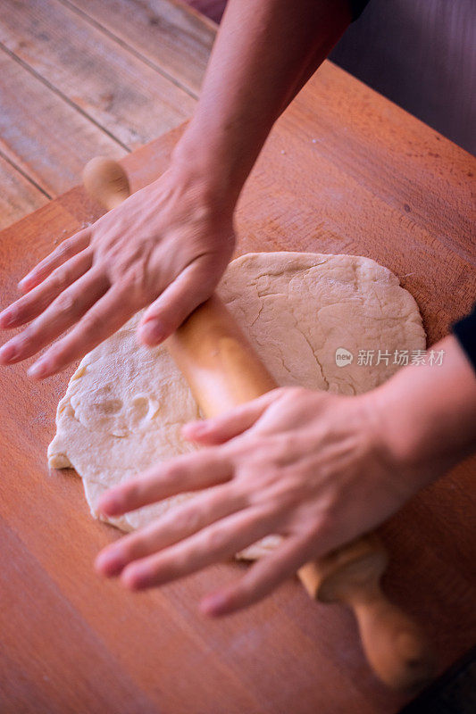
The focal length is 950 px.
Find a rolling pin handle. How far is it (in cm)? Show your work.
Position in the image: (391, 641)
Opposite edges: (357, 590), (421, 687)
Size in the image = sqrt((421 - 357)^2 + (687 - 590)^2) = 116 px
Actual size ≈ 6.5 cm
Distance = focal length * actual size / size in the image = 950 * 6.5 / 116 = 53.2 cm
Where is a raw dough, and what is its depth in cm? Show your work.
Position in the image: (281, 333)
Opposite edges: (48, 459), (396, 282)
Size in the image = sqrt((396 - 48)^2 + (459 - 282)^2) = 390 px
Actual size ≈ 28.5 cm
Distance = focal length * actual size / size in the image = 950 * 28.5 / 390 = 69.4 cm
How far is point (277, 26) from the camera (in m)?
0.666
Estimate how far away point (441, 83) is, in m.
0.896
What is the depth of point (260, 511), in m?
0.515
